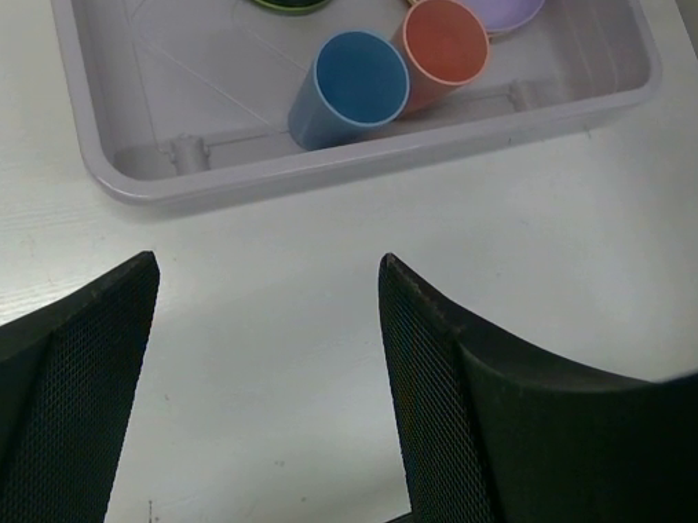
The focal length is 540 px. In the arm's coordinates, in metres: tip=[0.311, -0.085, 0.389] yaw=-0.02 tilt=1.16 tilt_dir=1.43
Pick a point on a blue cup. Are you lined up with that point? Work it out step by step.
Blue cup: pixel (355, 91)
Spot straight below the gripper: (175, 319)
Offset right in the image ≈ 0.154 m
Offset up in the image ≈ 0.214 m
Image right, in the arm's axes = (cos(yaw), sin(yaw)) = (cos(-0.02), sin(-0.02)) = (1.000, -0.020)
Image up, in the arm's axes = (-sin(yaw), cos(yaw)) = (0.020, 1.000)
Move = offset right · image right + offset up · image up = 0.154 · (1.000, -0.020) + 0.214 · (0.020, 1.000) = (0.158, 0.211) m
Goal = tip + move = (0.311, -0.085) + (0.158, 0.211) = (0.469, 0.126) m
Length of the move = √(0.158² + 0.211²) = 0.264 m
Lined up (within 0.02 m)? 0.264 ≥ 0.02, so no
